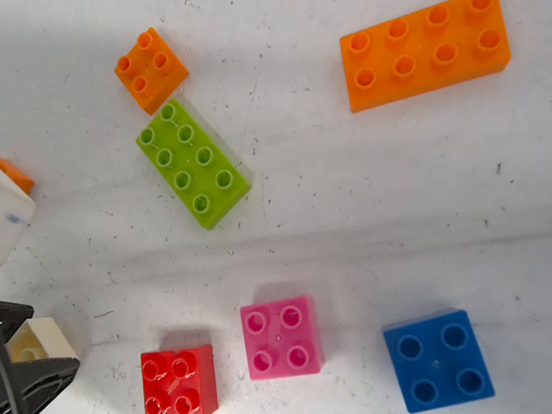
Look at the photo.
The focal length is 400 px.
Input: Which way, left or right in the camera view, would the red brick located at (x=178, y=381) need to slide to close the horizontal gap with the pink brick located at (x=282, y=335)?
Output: right
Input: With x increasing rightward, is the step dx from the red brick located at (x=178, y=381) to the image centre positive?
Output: yes
